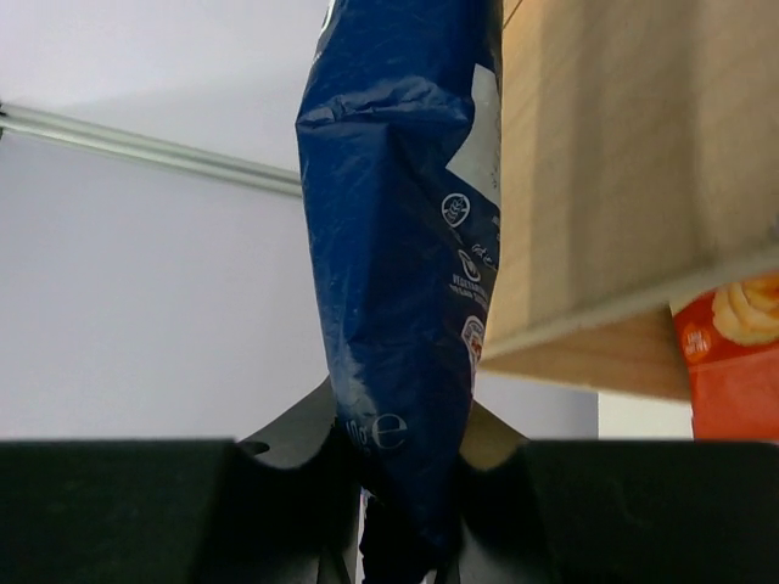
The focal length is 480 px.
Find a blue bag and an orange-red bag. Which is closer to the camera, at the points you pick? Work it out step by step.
Blue bag: at (398, 124), depth: about 8.5 cm
Orange-red bag: at (728, 327), depth: about 29.2 cm
Comparison: 8.5 < 29.2
Closer: blue bag
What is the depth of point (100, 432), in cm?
61.1
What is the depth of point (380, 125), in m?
0.085
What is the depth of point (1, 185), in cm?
64.1
